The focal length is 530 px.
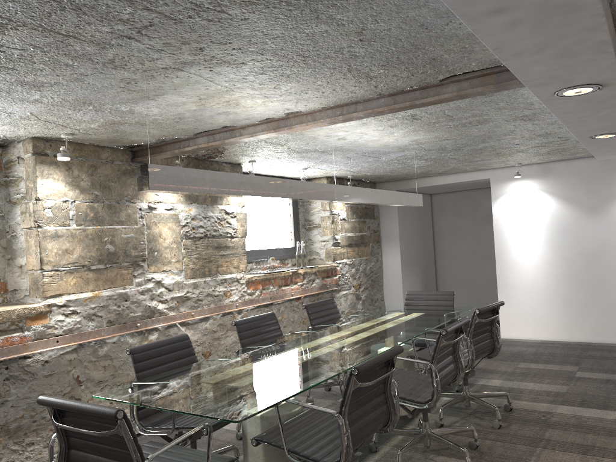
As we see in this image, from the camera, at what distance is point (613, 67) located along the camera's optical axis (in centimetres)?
221

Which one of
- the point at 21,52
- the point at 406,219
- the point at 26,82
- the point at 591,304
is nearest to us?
the point at 21,52

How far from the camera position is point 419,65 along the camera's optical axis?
2470mm

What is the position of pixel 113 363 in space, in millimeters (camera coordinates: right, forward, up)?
(-1386, 3799, -940)

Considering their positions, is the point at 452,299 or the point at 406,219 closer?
the point at 452,299

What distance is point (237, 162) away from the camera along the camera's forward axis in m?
5.02

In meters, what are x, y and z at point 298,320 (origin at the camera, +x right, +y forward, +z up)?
(-0.10, 5.78, -0.98)

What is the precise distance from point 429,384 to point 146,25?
8.50 ft

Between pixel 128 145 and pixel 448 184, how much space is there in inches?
178

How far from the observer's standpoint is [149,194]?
4.19 metres

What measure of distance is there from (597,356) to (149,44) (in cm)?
541

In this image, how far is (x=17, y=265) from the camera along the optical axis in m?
3.57

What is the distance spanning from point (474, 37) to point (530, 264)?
196 inches

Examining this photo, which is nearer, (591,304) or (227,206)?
(227,206)

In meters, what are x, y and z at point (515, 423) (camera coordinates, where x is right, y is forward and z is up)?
(1.47, 3.77, -1.36)

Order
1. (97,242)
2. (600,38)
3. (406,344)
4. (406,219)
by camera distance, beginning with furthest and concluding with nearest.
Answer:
(406,219) → (406,344) → (97,242) → (600,38)

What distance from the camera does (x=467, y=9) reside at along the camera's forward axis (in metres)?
1.54

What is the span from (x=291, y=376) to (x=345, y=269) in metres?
4.12

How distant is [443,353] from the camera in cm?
321

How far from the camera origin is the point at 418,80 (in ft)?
8.89

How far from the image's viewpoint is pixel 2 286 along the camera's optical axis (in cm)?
356

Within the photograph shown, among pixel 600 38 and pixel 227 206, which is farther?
pixel 227 206

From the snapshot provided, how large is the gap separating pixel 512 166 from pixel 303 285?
3.04m
